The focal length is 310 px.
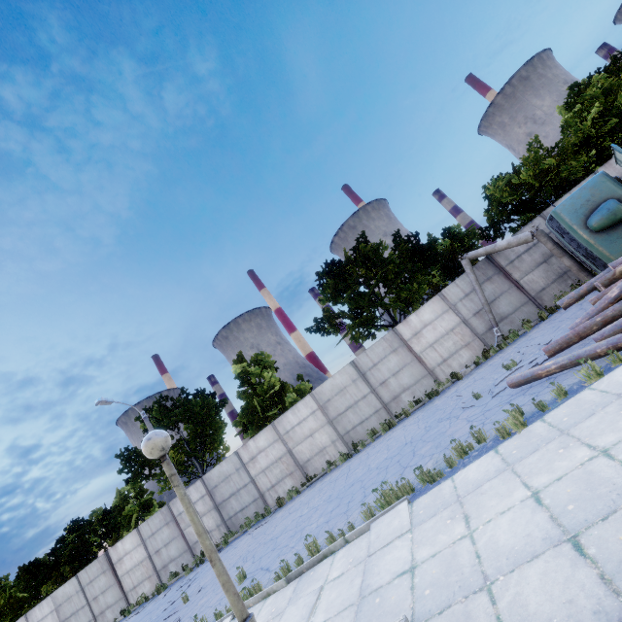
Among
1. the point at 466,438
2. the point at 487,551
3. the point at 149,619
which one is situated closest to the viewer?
the point at 487,551

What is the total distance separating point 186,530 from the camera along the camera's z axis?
61.2 ft

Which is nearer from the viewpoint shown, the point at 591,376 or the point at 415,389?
the point at 591,376

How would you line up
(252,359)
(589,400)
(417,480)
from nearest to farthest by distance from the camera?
(589,400) < (417,480) < (252,359)

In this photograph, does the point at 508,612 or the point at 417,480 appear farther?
the point at 417,480

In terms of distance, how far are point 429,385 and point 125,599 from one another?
74.5ft

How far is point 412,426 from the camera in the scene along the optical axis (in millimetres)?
12391

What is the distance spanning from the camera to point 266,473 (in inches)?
692

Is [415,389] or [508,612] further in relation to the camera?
[415,389]

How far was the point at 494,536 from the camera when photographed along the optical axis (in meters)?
3.95

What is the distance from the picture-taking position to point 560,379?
686cm

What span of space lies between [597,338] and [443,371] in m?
9.04

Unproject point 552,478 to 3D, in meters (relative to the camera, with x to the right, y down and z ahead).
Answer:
(3.25, 2.26, 4.19)

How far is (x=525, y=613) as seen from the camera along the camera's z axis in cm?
283

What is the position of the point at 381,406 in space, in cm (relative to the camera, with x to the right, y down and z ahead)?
(366, 497, 1616)

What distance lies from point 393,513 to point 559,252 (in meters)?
13.1

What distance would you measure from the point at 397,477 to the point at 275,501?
10.1 m

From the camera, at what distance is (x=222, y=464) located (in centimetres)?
1847

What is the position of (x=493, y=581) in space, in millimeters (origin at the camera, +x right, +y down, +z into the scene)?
(1974, 2932, 3369)

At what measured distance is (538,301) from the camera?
47.8 feet

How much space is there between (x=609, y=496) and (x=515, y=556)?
1.20 meters

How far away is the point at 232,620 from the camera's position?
7.19 m

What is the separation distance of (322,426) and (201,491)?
8.63 m
